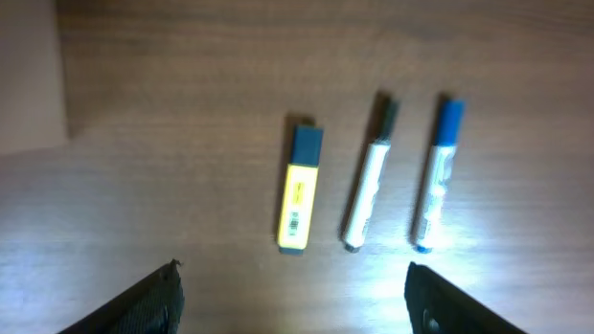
**Question:** Guess how far the point at (438, 226) is from the lens. Roughly is fine.
**Answer:** Around 29 centimetres.

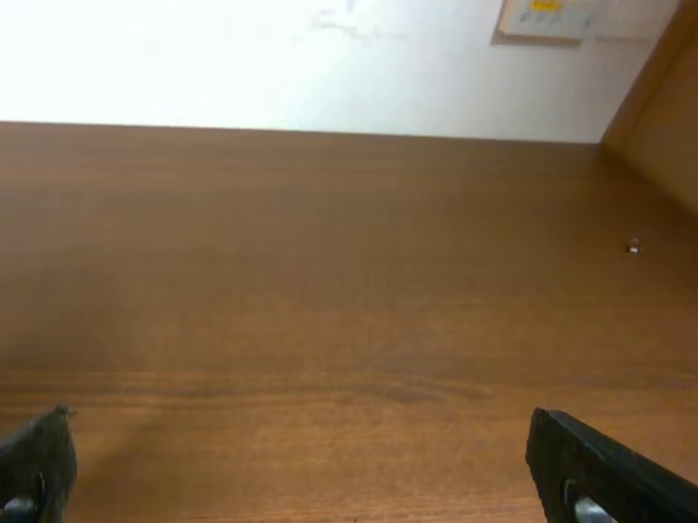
**Question:** Guess how far the point at (457, 102) is from the lens. Roughly is fine.
**Answer:** Around 66 centimetres.

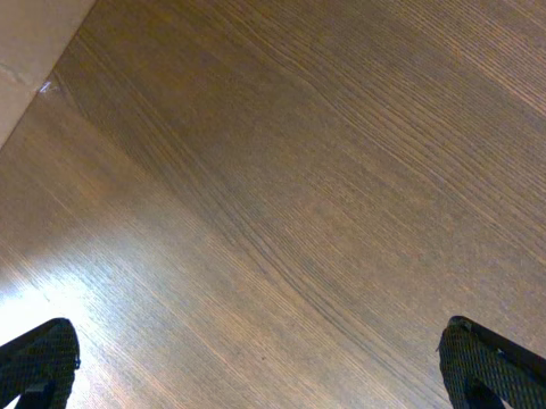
**Question:** Guess how far the point at (292, 143) is from the lens. Roughly is fine.
**Answer:** Around 37 centimetres.

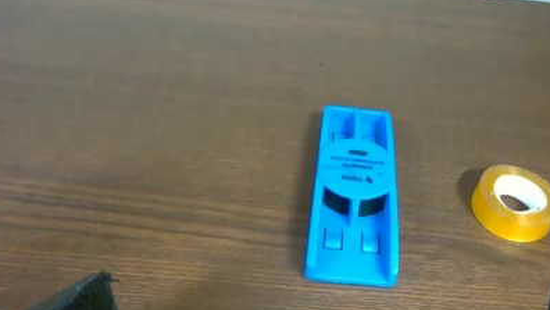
**Question:** Guess how far the point at (79, 77) is from the lens. Roughly is fine.
**Answer:** Around 40 centimetres.

